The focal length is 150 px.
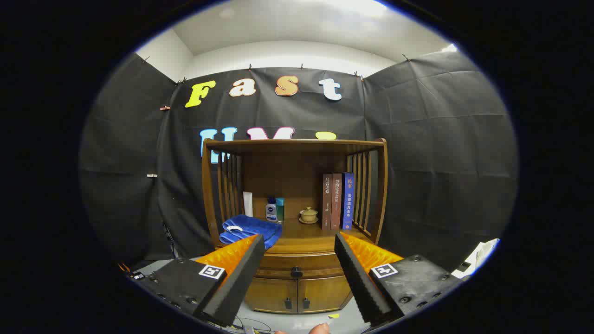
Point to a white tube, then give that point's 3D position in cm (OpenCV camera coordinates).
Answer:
(247,203), at (-24.6, 16.1, 66.4)

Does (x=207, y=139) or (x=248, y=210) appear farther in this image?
(x=248, y=210)

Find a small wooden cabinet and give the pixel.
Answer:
(297, 260)

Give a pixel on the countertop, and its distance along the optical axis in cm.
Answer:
(308,237), 52.7 cm

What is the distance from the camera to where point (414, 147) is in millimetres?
784

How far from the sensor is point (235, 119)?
103.3cm

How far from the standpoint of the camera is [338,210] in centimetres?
59.3

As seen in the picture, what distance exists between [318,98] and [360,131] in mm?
477

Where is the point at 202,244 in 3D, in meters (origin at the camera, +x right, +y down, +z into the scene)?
(-0.892, 0.738, 1.014)

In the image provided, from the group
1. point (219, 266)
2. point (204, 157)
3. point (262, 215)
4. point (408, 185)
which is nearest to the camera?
point (219, 266)

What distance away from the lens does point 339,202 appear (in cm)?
59.2

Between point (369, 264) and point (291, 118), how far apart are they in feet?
3.810

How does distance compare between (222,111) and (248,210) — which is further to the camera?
(222,111)

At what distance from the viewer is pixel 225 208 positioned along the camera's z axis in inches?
20.76

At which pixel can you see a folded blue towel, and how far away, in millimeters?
(248, 228), 465 millimeters

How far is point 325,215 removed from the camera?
1.947 ft

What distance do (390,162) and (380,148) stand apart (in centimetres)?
67.2

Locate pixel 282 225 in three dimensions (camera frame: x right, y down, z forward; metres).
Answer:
(-0.081, 0.272, 0.649)

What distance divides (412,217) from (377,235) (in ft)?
2.038

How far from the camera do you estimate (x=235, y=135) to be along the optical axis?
1.033m

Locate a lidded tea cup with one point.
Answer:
(308, 215)

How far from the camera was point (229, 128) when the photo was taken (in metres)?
1.025
